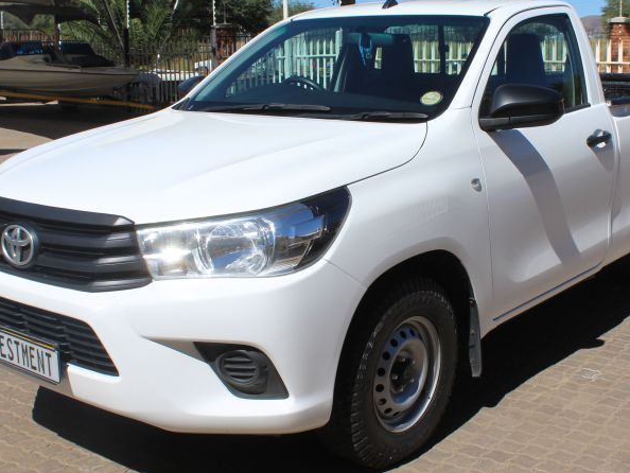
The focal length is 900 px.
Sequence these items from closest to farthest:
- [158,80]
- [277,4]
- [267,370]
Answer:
[267,370] < [158,80] < [277,4]

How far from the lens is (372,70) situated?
4.49 metres

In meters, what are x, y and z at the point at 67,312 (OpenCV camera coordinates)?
(-0.88, 0.27, 3.25)

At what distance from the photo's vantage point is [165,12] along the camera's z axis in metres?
27.8

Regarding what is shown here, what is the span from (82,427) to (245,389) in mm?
1428

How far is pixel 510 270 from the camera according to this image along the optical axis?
163 inches

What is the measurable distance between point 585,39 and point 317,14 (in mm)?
1564

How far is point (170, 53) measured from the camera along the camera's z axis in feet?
71.2

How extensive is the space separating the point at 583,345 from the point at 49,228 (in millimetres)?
3278

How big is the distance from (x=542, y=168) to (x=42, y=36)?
26886mm

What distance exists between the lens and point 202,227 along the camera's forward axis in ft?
10.3

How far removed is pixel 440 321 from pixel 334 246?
798 mm

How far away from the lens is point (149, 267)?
10.4 ft

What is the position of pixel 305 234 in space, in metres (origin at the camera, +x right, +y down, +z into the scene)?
(-0.03, -0.01, 3.16)

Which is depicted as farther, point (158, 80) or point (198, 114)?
point (158, 80)

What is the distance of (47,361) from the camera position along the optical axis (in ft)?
11.2

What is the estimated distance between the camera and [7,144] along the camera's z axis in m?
15.7

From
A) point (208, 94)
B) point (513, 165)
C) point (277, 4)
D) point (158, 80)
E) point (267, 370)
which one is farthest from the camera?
point (277, 4)

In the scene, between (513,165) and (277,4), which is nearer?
(513,165)

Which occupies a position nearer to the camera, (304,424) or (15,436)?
(304,424)

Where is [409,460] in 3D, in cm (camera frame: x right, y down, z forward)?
(40, 95, 384)

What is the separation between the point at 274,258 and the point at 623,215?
2789 millimetres

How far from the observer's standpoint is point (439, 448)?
3.97 metres
